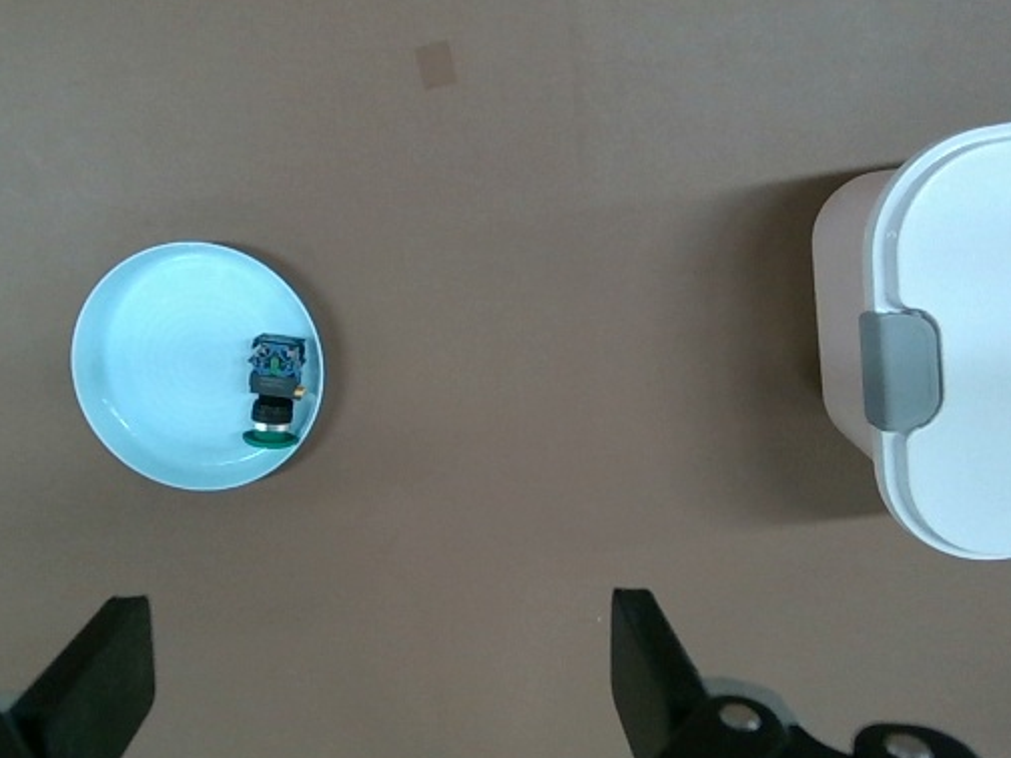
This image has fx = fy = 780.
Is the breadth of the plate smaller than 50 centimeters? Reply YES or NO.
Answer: YES
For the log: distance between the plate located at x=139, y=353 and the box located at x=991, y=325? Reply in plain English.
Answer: The distance separating the plate and the box is roughly 53.8 centimeters.
